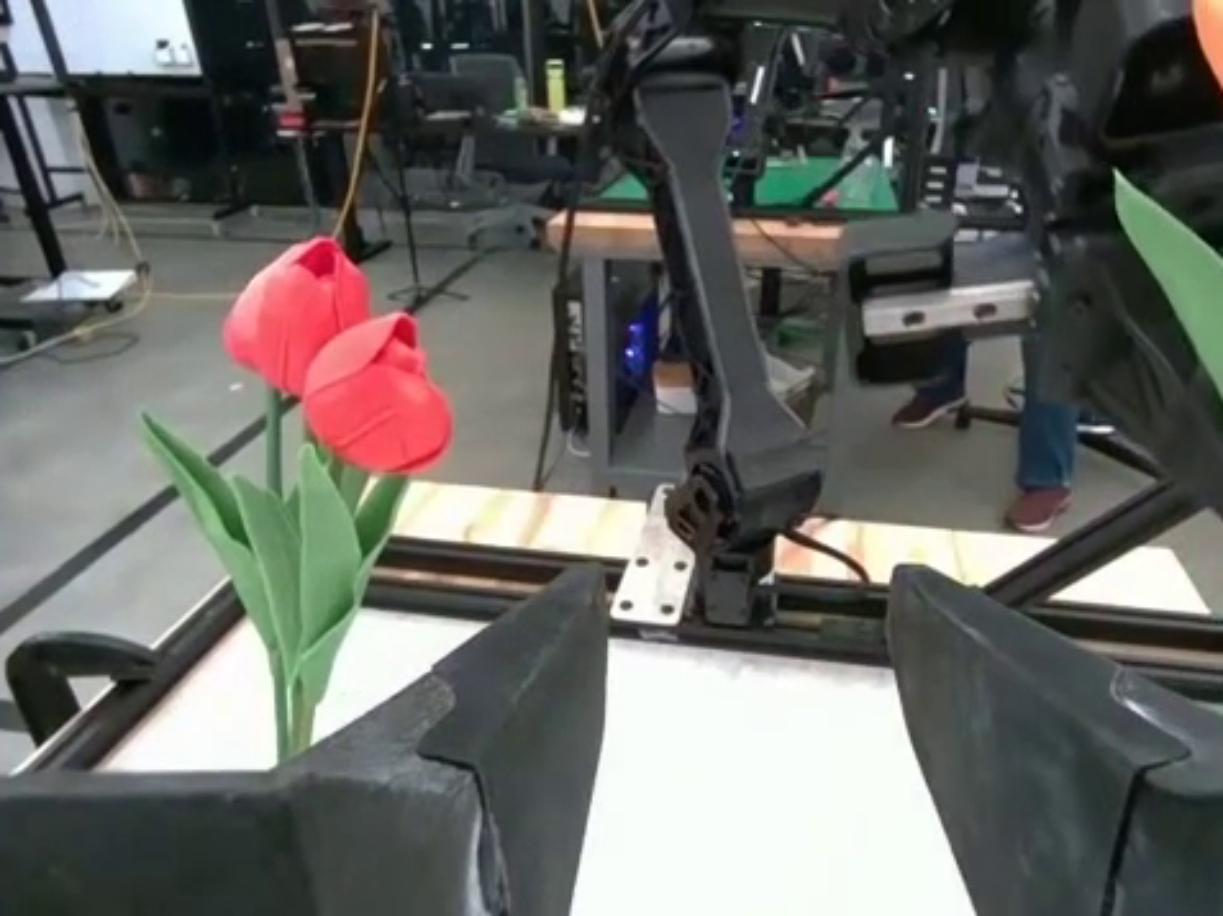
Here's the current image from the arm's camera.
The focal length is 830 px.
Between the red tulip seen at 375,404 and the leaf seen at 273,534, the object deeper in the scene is the leaf.
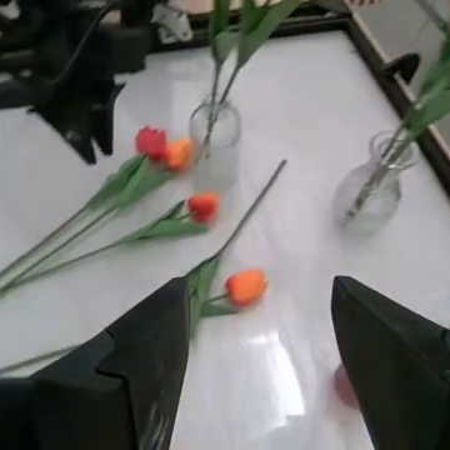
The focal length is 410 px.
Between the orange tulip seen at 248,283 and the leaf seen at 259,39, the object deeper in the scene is the orange tulip.
